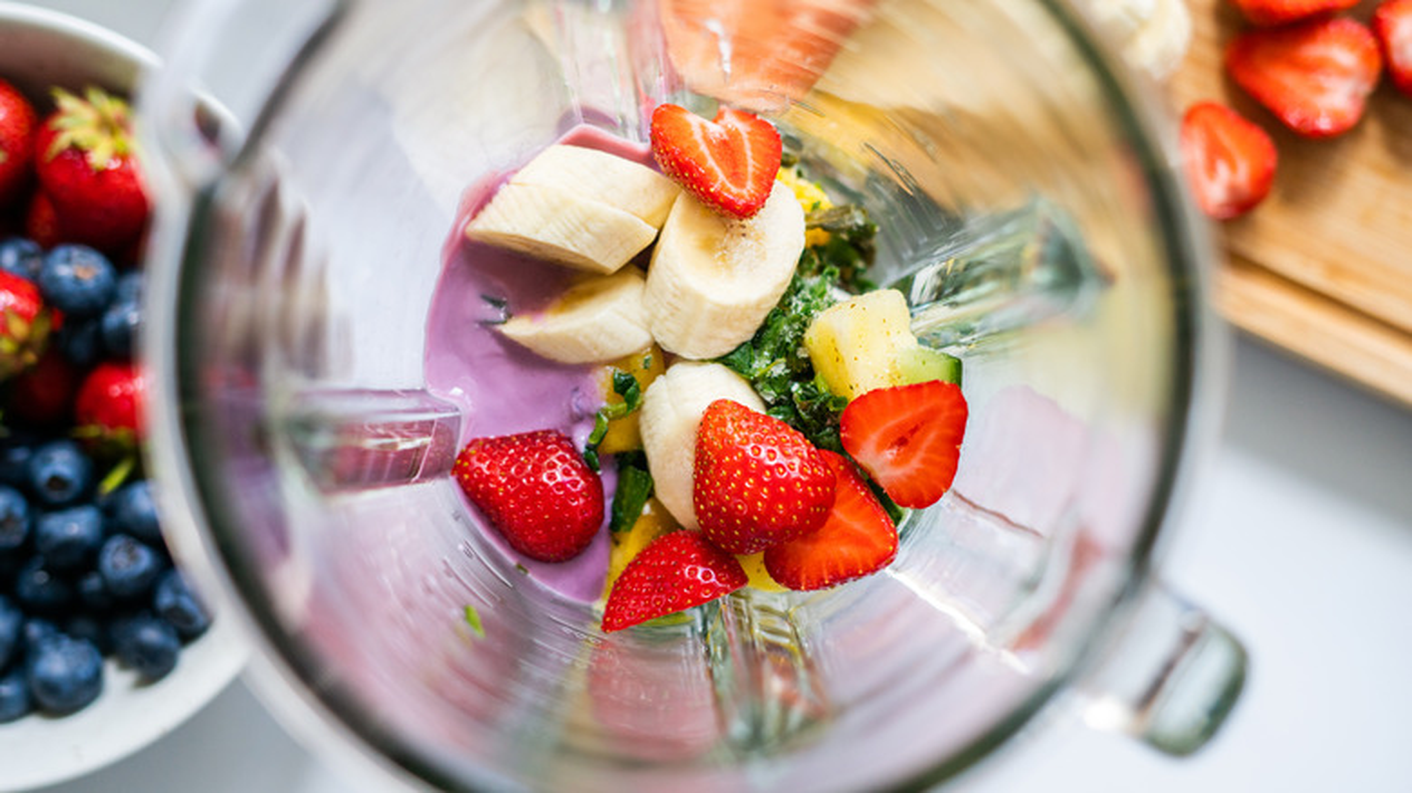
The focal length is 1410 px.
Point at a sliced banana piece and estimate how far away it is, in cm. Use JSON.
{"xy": [560, 227], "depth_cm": 25.8}
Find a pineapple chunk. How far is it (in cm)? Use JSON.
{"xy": [860, 343], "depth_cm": 26.2}
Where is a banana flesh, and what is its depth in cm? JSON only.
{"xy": [721, 274], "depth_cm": 26.0}
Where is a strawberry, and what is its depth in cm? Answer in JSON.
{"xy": [93, 171], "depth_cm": 31.2}
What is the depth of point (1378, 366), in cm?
37.6
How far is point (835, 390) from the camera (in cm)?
26.6
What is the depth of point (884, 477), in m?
0.264
